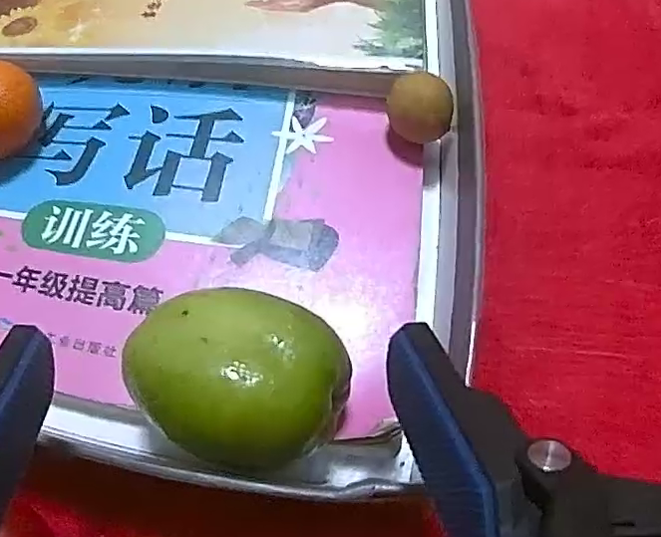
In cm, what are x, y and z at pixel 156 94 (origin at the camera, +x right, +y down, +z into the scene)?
(-6.5, -6.6, 21.7)

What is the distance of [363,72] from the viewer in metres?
0.206

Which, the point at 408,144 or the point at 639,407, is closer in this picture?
the point at 639,407

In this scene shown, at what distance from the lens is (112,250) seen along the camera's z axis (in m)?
0.186

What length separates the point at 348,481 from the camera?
0.147 m

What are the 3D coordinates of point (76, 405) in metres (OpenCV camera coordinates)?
(-0.071, 0.042, 0.162)

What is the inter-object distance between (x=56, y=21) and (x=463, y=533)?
0.804 ft

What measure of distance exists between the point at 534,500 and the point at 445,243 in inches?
4.50

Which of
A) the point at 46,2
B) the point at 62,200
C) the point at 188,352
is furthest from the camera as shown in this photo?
the point at 46,2

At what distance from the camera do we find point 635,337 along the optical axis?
0.553 feet

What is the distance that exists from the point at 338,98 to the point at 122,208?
87 mm

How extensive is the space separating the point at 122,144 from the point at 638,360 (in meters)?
0.186

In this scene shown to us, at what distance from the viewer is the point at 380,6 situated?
226 mm

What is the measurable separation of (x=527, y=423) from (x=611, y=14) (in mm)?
177

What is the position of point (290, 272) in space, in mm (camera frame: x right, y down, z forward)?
(-12, 1, 184)

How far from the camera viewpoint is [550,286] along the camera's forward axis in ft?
0.580

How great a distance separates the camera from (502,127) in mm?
205

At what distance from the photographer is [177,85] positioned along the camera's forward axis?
0.219 metres

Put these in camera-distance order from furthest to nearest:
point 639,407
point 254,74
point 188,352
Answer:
point 254,74
point 639,407
point 188,352

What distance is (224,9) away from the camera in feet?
0.748

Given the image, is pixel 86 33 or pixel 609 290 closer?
pixel 609 290

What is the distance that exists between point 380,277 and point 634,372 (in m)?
0.083

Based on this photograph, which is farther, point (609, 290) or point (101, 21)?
point (101, 21)
